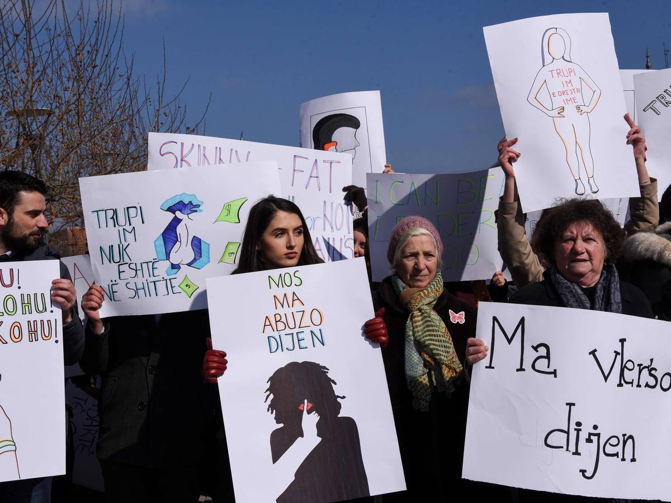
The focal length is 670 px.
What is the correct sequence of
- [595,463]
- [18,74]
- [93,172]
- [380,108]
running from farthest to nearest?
[93,172] → [18,74] → [380,108] → [595,463]

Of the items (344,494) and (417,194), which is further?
(417,194)

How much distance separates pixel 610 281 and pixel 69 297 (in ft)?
8.43

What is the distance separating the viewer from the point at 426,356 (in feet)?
10.8

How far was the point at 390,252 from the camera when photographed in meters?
3.71

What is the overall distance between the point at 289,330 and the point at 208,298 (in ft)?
1.31

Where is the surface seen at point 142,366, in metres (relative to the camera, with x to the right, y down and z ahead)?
(-1.02, 0.61, 3.54)

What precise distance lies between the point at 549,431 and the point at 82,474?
3.78 metres

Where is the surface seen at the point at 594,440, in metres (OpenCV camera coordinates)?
(1.08, 0.78, 2.80)

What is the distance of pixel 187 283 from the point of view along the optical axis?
362cm

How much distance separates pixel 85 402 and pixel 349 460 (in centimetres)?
295

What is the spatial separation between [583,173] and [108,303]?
2.78 metres

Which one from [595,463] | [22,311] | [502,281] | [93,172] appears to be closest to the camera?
[595,463]

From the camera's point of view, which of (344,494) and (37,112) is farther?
(37,112)

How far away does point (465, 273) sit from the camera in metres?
4.74

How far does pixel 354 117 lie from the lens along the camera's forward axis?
5756 millimetres

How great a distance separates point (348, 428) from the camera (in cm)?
302

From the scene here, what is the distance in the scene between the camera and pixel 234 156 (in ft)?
14.3

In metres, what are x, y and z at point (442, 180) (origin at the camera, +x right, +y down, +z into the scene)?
(0.76, -0.51, 4.81)

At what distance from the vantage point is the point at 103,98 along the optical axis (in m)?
9.79

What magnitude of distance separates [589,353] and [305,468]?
4.33 ft

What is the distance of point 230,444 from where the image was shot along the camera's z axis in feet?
9.56

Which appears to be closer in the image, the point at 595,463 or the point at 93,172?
the point at 595,463
